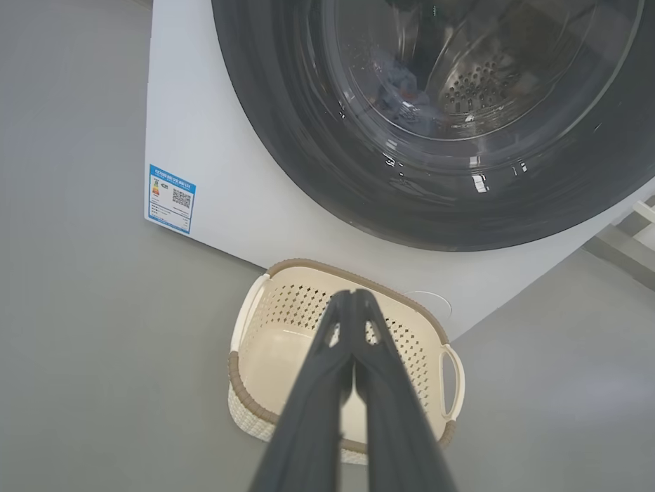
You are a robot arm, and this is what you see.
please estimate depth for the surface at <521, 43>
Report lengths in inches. About 12.0 in
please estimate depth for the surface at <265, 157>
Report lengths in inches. About 16.5 in
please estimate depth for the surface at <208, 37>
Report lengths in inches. About 13.3 in
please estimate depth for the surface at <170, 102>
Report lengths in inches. About 15.6 in
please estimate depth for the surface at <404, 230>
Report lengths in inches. About 15.8 in
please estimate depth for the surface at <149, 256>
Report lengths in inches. About 20.8 in
